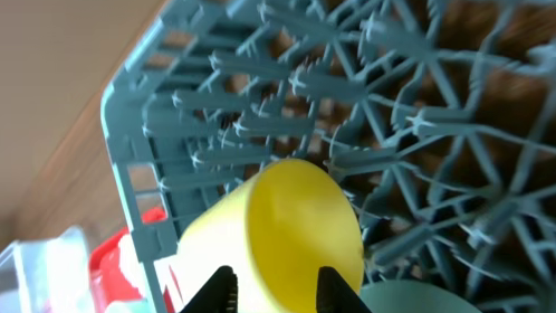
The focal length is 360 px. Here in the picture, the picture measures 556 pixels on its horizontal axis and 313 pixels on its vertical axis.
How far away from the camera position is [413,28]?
0.772 feet

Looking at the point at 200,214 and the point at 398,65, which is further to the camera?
the point at 200,214

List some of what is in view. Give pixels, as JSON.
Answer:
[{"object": "yellow cup", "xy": [279, 242]}]

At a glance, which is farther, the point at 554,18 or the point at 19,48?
the point at 19,48

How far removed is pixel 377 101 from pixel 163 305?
245mm

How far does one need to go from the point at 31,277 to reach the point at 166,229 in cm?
40.5

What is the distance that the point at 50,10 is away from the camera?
0.397m

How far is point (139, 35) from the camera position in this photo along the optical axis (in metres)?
0.483

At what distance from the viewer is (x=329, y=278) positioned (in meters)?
0.083

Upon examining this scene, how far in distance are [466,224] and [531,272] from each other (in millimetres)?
41

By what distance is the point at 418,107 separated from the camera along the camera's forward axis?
0.240 m

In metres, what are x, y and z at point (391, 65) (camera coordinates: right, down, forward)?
(0.078, -0.063, 0.248)

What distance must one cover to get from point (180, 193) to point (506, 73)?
0.297m

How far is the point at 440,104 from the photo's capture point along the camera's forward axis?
0.757 feet

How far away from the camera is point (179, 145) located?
396mm

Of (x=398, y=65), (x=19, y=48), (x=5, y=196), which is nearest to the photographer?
(x=398, y=65)

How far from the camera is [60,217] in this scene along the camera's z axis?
0.726m

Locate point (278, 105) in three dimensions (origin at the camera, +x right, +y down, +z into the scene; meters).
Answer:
(0.000, -0.045, 0.317)
